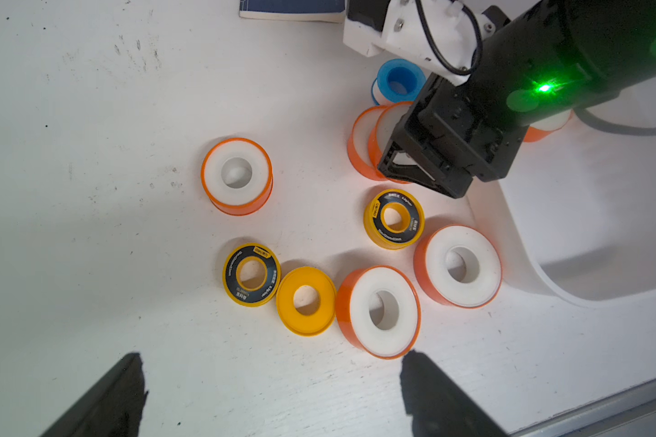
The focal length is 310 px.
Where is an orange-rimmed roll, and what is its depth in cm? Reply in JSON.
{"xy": [238, 168], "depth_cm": 32.4}
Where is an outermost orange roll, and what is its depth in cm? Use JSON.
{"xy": [468, 287], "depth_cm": 27.4}
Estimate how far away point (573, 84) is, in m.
0.149
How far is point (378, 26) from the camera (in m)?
0.200
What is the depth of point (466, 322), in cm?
29.1
